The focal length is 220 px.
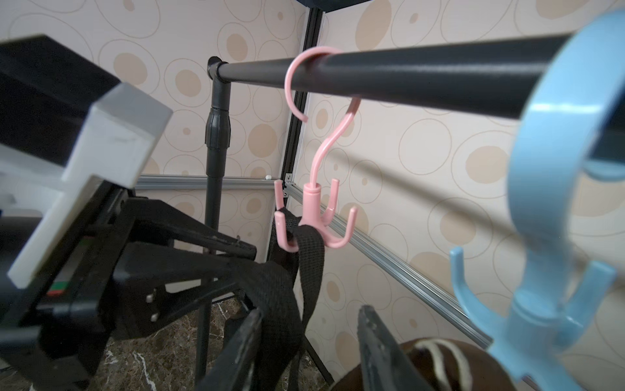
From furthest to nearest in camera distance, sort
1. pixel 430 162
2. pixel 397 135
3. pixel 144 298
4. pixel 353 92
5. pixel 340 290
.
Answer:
pixel 340 290 > pixel 397 135 > pixel 430 162 > pixel 144 298 > pixel 353 92

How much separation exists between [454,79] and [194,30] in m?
0.644

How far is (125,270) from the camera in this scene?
0.107 metres

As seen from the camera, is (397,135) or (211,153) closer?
(211,153)

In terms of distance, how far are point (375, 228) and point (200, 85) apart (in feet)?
1.837

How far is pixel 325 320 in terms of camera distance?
2.278ft

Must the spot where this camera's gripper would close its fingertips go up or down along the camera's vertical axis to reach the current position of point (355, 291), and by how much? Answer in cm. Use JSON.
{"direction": "down", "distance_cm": 19.7}

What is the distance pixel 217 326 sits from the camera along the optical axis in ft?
2.300

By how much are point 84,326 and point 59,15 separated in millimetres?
588

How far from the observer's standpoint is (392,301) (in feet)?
1.669

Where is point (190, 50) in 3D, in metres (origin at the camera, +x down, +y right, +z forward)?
(-0.322, -0.292, 0.527)

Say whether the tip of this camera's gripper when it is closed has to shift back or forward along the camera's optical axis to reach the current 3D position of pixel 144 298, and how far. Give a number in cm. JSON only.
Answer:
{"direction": "forward", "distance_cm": 2.7}

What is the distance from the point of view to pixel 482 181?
36.4cm

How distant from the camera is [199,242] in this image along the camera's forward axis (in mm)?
145

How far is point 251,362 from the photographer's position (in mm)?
71

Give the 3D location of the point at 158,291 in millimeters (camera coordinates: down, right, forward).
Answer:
(54, -92, 131)

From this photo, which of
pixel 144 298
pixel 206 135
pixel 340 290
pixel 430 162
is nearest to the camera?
pixel 144 298

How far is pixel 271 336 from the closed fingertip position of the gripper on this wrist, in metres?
0.019

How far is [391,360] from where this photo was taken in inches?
2.59

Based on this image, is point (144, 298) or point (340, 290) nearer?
point (144, 298)

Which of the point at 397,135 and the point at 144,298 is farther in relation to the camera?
the point at 397,135

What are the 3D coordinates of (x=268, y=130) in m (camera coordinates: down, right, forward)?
(-0.195, -0.142, 0.722)

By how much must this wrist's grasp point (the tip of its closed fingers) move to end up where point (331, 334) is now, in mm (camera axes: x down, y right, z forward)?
(355, 61, 581)

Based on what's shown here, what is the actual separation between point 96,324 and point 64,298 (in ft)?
0.054

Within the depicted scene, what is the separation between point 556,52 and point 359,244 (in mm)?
515

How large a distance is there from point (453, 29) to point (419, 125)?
0.158 metres

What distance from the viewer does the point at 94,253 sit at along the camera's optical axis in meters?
0.110
